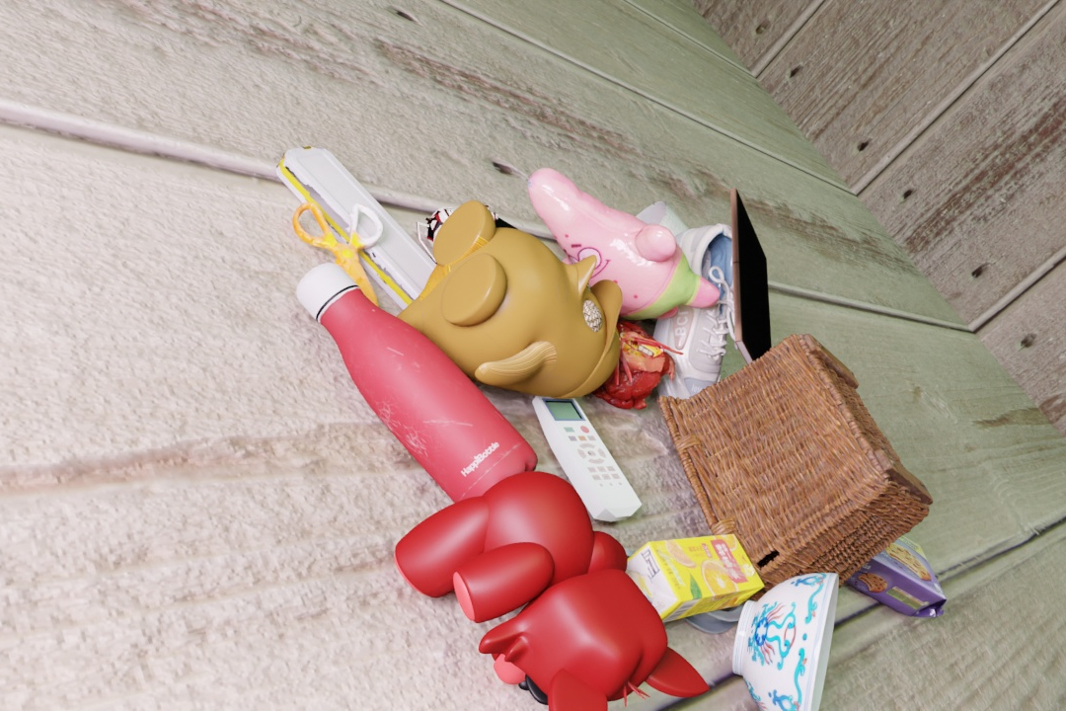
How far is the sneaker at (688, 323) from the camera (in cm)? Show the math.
Edges: (704, 226), (686, 398)
Actual size across the line of sight: about 20.3 cm
Size in the image = sqrt((704 - 686)^2 + (398 - 226)^2) = 173 px
Focal length: about 910 px
Distance = focal length * actual size / size in the image = 910 * 20.3 / 173 = 106.8 cm
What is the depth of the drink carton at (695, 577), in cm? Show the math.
Edges: (637, 586), (750, 560)
Actual size across the line of sight: about 10.0 cm
Size in the image = sqrt((750 - 637)^2 + (586 - 560)^2) = 116 px
Distance = focal length * actual size / size in the image = 910 * 10.0 / 116 = 78.4 cm
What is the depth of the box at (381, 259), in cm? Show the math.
Edges: (289, 149), (421, 292)
Actual size across the line of sight: about 18.6 cm
Size in the image = sqrt((421 - 289)^2 + (292 - 149)^2) = 195 px
Distance = focal length * actual size / size in the image = 910 * 18.6 / 195 = 86.8 cm
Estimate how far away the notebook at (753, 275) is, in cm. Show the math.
Edges: (740, 197), (745, 359)
Actual size across the line of sight: about 18.8 cm
Size in the image = sqrt((745 - 740)^2 + (359 - 197)^2) = 162 px
Distance = focal length * actual size / size in the image = 910 * 18.8 / 162 = 105.6 cm
